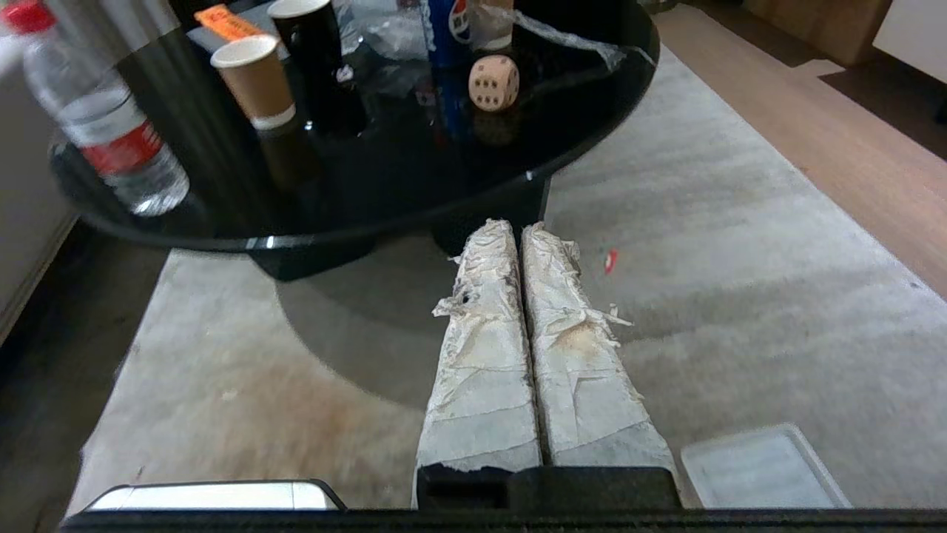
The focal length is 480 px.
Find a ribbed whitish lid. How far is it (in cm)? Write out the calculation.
Position in the image: (763, 467)
Edges: (684, 468), (824, 465)
Apparent size = sqrt((824 - 684)^2 + (468 - 465)^2) = 140 px
Actual size ≈ 19.3 cm
Depth = focal length * actual size / apparent size = 480 * 19.3 / 140 = 66.2 cm
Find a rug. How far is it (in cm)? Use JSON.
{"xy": [739, 244], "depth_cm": 96.6}
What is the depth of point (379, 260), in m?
1.056
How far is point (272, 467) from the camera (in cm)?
77.4
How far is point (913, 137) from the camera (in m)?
1.162
